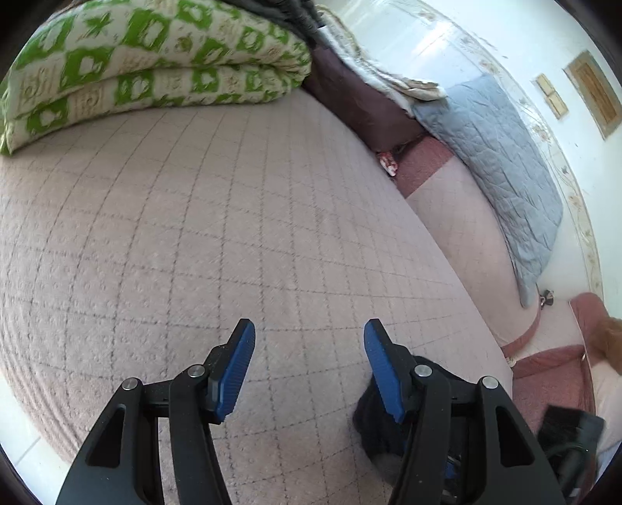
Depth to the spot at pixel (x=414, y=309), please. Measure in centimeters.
31.9
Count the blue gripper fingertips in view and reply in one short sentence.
There are two blue gripper fingertips.
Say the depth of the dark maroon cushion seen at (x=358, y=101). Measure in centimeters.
44.5
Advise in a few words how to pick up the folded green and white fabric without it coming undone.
Grip all layers at the fold.
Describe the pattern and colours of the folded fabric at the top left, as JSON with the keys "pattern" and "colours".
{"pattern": "checked squares with printed motifs", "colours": ["green", "cream"]}
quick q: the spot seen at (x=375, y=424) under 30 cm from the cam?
yes
